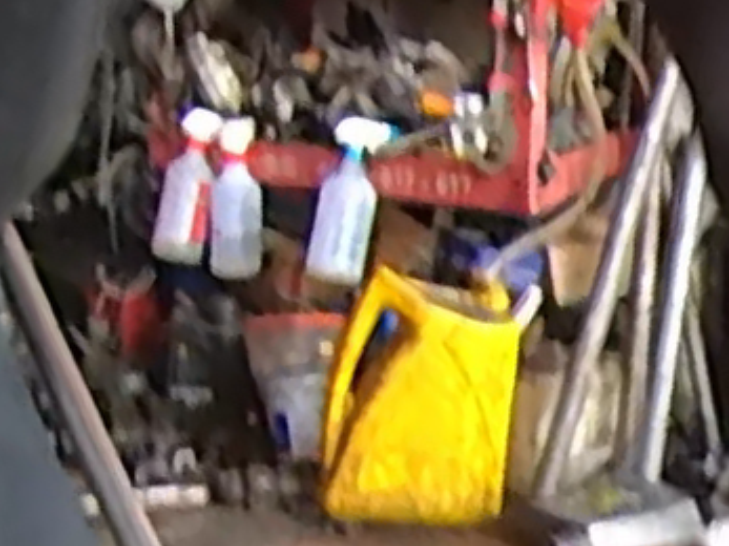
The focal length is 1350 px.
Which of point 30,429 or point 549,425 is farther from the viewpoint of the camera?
point 549,425

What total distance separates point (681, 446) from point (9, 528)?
4.474 feet

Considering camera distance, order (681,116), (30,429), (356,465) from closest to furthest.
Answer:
(30,429) < (356,465) < (681,116)

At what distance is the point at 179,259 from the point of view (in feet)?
6.98

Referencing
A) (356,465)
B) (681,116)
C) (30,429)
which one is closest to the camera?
(30,429)

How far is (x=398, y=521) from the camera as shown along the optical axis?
1.75 metres

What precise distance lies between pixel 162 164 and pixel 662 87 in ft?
2.67

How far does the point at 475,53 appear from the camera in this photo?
2.23 meters

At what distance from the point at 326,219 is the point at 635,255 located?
43.0cm

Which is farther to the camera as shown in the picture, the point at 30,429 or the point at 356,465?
the point at 356,465

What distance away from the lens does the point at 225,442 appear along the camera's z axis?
192.5cm

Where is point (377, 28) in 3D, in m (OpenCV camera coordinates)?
(0.022, -0.435, 2.378)

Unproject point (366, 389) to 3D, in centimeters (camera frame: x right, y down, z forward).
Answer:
(0.3, 14.6, 171.3)

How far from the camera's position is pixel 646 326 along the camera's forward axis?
1.86 metres

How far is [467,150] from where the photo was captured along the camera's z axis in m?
1.91

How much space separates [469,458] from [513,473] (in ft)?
0.29

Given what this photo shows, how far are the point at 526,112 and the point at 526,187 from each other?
0.10m

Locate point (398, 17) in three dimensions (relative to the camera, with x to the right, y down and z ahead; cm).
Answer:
(5.9, -44.8, 235.1)

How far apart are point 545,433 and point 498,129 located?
0.40 metres

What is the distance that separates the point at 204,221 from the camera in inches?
82.82

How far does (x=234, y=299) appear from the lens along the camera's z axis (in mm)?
2135

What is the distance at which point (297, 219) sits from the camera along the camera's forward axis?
2.40m
